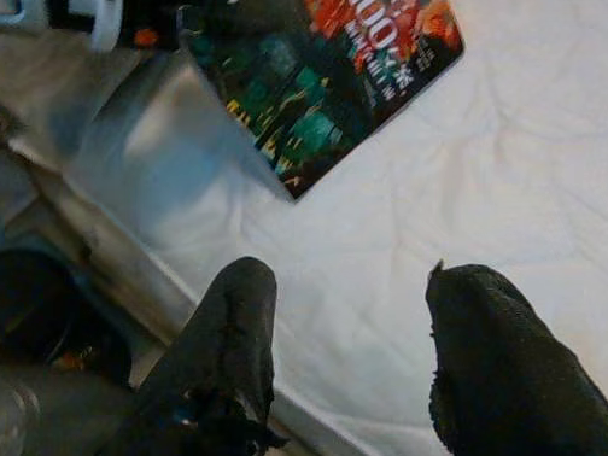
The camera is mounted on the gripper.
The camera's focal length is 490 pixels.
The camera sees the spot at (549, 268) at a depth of 29.6 centimeters.
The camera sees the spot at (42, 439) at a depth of 39.6 centimeters.
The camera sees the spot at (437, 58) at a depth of 38.2 centimeters.
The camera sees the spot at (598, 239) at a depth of 30.1 centimeters.
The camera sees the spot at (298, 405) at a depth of 33.5 centimeters.
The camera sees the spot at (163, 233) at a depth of 39.5 centimeters.
